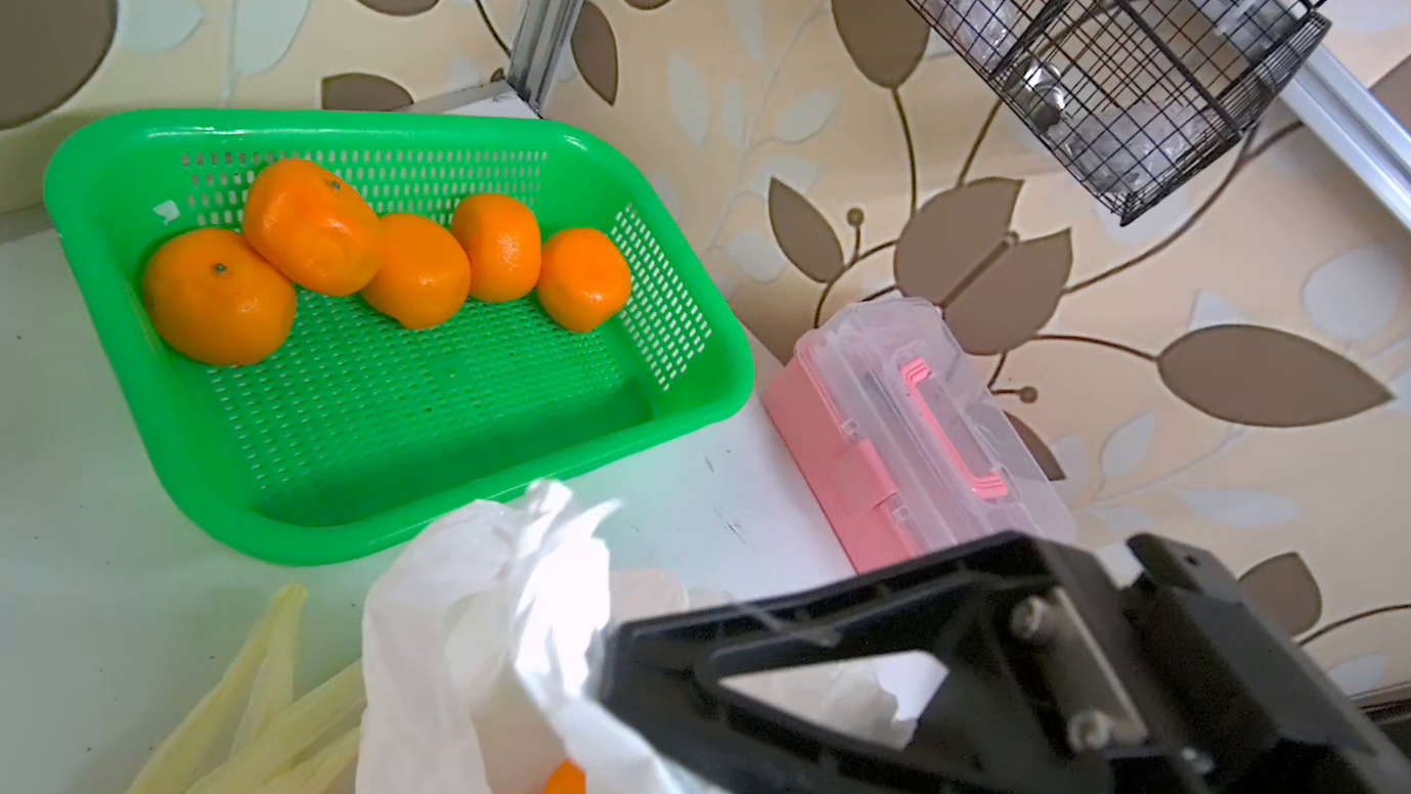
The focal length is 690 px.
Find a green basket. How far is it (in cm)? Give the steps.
Location: (311, 451)
Opposite edges: (119, 381), (646, 181)
Apparent size = sqrt((646 - 119)**2 + (381 - 181)**2) = 564 px
True size ~ 37.5 cm
Distance = focal length * true size / apparent size = 690 * 37.5 / 564 = 45.9 cm
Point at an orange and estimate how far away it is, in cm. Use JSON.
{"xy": [216, 294], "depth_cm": 38.7}
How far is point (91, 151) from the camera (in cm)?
34.9
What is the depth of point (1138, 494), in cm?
65.5
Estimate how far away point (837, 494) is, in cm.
59.7
